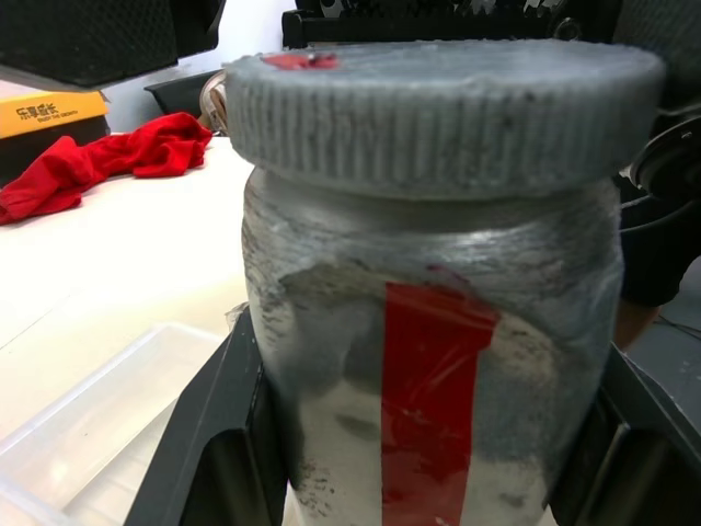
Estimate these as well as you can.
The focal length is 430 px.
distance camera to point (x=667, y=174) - 24.4 cm
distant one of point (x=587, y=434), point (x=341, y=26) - point (x=341, y=26)
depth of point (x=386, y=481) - 6.2 cm
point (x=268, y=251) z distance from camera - 5.7 cm
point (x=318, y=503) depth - 7.1 cm
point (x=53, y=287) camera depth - 36.6 cm
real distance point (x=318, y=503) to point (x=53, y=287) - 38.9 cm
